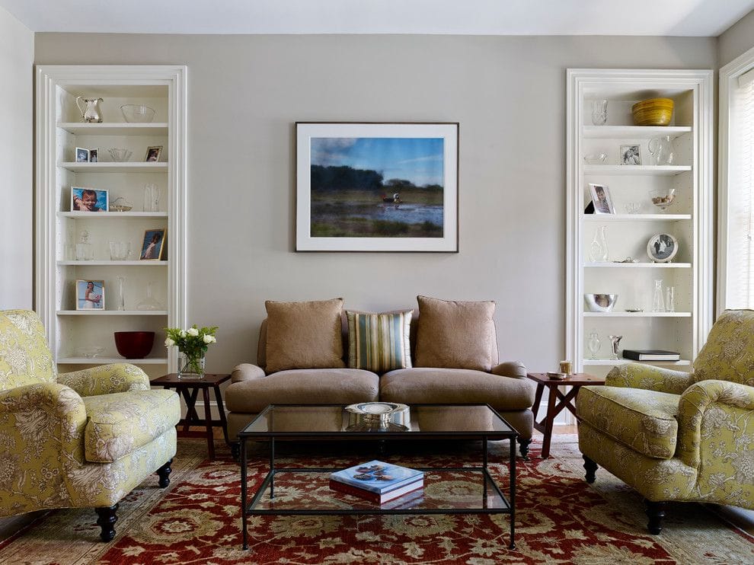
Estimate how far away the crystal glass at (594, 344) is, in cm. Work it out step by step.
Edges: (594, 331), (594, 359)
Real size ≈ 21.6 cm
Apparent size = 359 − 331 = 28 px
Focal length ≈ 580 px
Distance from the camera = focal length × real size ÷ apparent size = 580 × 21.6 ÷ 28 = 447.4 cm
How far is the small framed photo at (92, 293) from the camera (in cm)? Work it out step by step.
Edges: (89, 280), (89, 310)
Real size ≈ 23.5 cm
Apparent size = 310 − 280 = 30 px
Distance from the camera = focal length × real size ÷ apparent size = 580 × 23.5 ÷ 30 = 454.3 cm
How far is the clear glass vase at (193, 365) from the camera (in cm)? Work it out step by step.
Edges: (177, 365), (205, 365)
Real size ≈ 17.3 cm
Apparent size = 205 − 177 = 28 px
Distance from the camera = focal length × real size ÷ apparent size = 580 × 17.3 ÷ 28 = 358.4 cm
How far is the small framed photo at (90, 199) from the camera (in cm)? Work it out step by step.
Edges: (71, 199), (109, 200)
Real size ≈ 29.3 cm
Apparent size = √((109 − 71)² + (200 − 199)²) = 38 px
Distance from the camera = focal length × real size ÷ apparent size = 580 × 29.3 ÷ 38 = 447.2 cm
